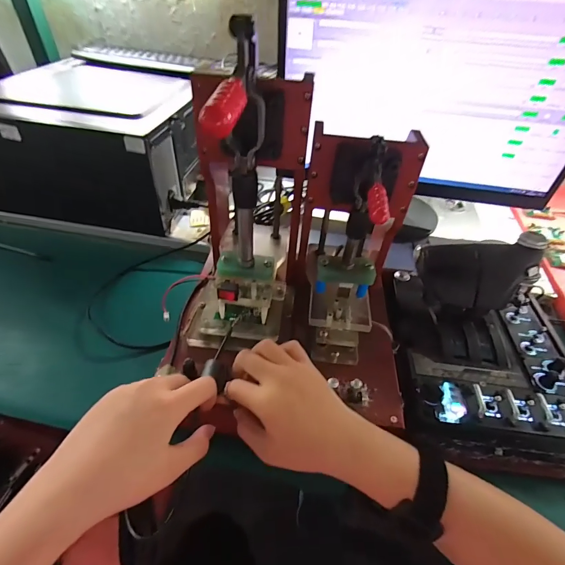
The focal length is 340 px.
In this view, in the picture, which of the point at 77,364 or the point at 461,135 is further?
the point at 461,135

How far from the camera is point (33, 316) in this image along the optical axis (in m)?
0.472

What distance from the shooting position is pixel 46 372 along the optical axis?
1.353ft

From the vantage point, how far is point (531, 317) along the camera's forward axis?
0.445 metres

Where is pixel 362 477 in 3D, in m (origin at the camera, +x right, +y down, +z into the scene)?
(0.063, 0.153, 0.264)

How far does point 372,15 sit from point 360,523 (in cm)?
83.6

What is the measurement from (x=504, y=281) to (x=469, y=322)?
0.063 m

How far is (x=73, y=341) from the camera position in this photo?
0.451 metres

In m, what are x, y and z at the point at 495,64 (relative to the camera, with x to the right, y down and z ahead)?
(0.305, -0.313, 0.481)

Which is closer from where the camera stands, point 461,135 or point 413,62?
point 413,62

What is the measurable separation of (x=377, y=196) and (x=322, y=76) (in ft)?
1.257

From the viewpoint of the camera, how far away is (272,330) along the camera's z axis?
0.375 metres

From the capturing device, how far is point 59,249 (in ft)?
1.920

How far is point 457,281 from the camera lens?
419 millimetres

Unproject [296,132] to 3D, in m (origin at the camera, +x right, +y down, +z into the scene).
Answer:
(0.013, -0.137, 0.307)

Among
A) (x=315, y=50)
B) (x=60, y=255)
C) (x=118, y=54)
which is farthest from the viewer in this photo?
(x=118, y=54)

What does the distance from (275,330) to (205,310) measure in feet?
0.273

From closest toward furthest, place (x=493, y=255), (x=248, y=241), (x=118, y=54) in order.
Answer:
1. (x=248, y=241)
2. (x=493, y=255)
3. (x=118, y=54)

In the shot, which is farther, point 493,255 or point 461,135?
point 461,135

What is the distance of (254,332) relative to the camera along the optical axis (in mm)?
367

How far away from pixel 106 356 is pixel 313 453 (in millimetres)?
312

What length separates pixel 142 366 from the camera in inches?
17.38

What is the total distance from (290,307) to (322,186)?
0.152m
